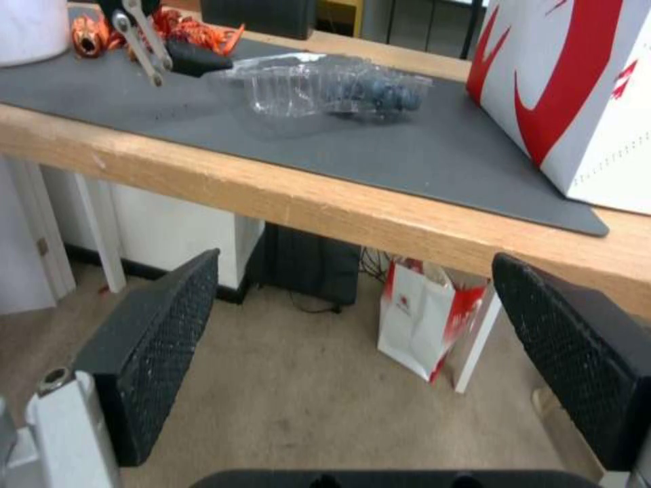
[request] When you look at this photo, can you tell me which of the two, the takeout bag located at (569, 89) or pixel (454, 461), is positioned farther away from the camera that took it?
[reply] pixel (454, 461)
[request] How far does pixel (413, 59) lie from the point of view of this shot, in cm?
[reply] 70.6
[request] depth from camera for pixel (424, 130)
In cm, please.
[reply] 37.7
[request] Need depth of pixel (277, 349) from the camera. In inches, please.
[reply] 47.3
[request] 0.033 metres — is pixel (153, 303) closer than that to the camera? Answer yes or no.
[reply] no
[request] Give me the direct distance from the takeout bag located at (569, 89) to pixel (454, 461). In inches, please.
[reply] 38.1
